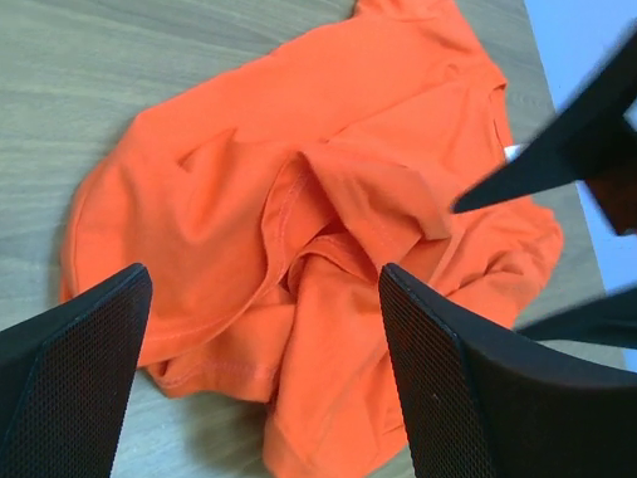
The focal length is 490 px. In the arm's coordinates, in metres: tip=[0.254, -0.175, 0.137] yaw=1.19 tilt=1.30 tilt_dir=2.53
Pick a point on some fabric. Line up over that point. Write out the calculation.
Fabric: at (263, 193)
Spot straight below the gripper: (105, 314)
Gap right in the image ~ 0.072 m
Gap up in the image ~ 0.071 m
Image right, in the arm's axes = (cos(yaw), sin(yaw)) = (cos(1.19), sin(1.19)) = (0.372, 0.928)
Image up, in the arm's axes = (-sin(yaw), cos(yaw)) = (-0.928, 0.372)
Move = gap right * image right + gap up * image up = 0.072 * (0.372, 0.928) + 0.071 * (-0.928, 0.372) = (-0.039, 0.093) m
Goal = tip + move = (0.254, -0.175) + (-0.039, 0.093) = (0.215, -0.082) m
Length of the move = sqrt((-0.039)**2 + 0.093**2) = 0.101 m
Already lined up (within 0.02 m)? 0.101 >= 0.02, so no
